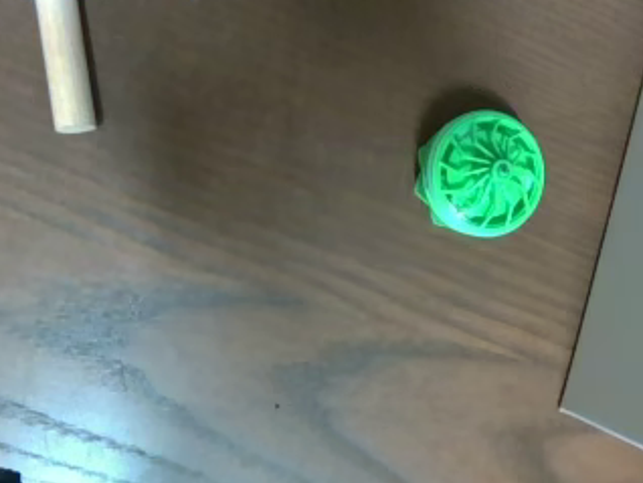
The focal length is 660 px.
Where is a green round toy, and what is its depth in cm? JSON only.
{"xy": [478, 188], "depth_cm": 26.4}
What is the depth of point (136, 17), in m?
0.26
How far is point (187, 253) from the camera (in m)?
0.27
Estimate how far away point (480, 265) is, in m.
0.30
